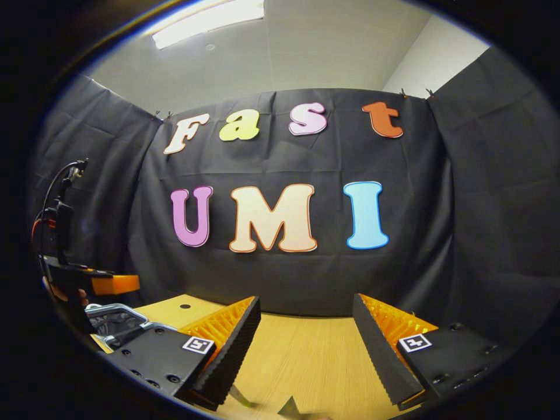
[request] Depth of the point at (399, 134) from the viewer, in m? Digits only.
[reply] 0.715
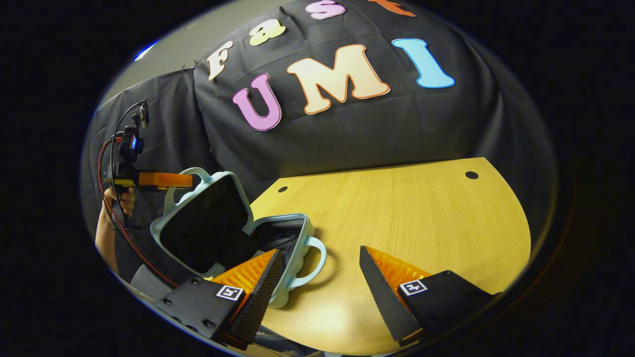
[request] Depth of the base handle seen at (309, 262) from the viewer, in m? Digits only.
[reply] 0.376
